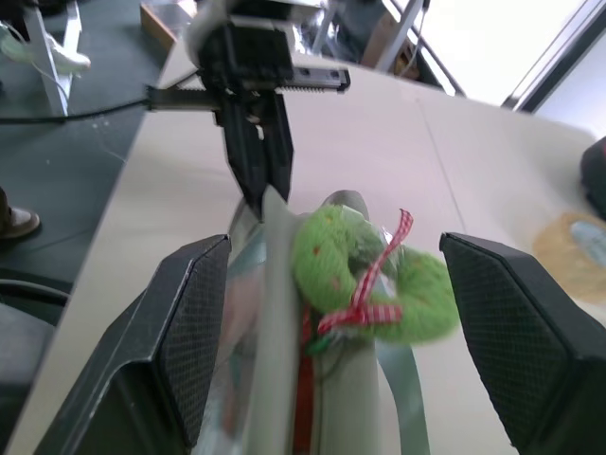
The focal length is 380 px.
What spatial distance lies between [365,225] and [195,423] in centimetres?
11.9

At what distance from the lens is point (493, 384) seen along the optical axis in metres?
0.076

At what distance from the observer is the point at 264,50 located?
0.201m

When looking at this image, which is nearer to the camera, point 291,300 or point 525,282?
point 525,282

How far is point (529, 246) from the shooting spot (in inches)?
18.18

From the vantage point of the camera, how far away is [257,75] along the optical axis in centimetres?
19.9

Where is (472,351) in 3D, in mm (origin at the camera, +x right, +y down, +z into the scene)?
(40, 29, 86)

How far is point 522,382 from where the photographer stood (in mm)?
66

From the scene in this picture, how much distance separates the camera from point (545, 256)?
1.442ft

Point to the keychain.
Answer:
[369,281]

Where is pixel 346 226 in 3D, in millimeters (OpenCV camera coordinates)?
(21, 0, 164)

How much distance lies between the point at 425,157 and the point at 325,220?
1.363 feet

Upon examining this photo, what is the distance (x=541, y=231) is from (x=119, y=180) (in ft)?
1.584

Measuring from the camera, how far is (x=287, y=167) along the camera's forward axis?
219 millimetres

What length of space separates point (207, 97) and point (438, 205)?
341mm

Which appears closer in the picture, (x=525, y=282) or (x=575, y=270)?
(x=525, y=282)

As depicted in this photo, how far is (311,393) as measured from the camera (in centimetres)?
14.2
